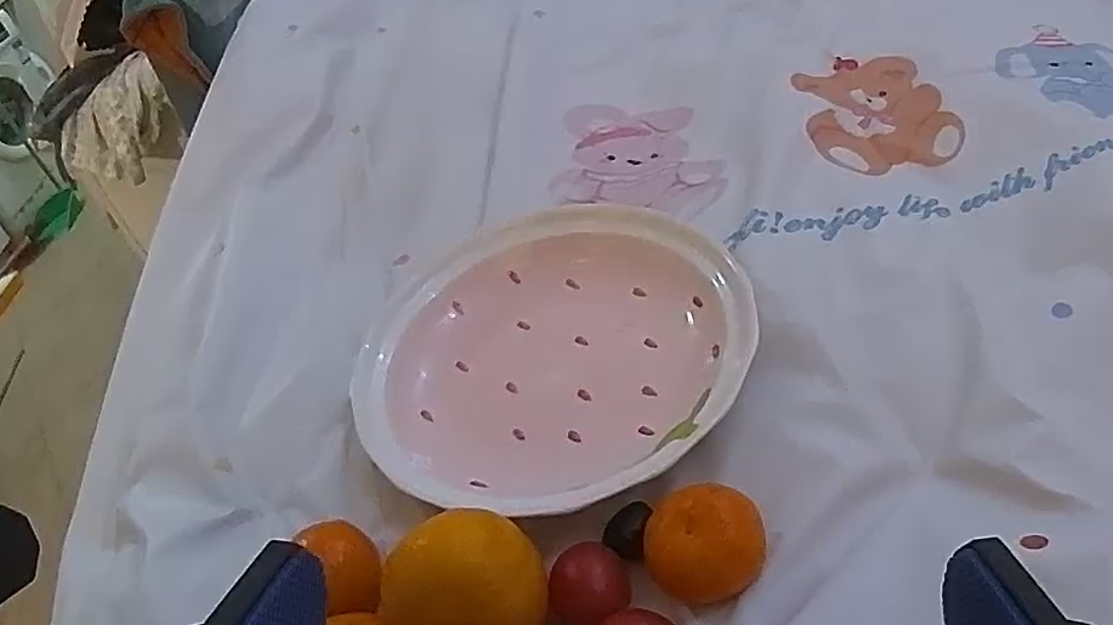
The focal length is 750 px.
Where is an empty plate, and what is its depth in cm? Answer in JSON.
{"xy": [422, 475], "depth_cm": 31.1}
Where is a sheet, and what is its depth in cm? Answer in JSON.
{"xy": [1031, 402], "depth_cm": 28.2}
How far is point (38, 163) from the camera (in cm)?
206.8
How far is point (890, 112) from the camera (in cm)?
45.2
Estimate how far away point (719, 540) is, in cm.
25.5
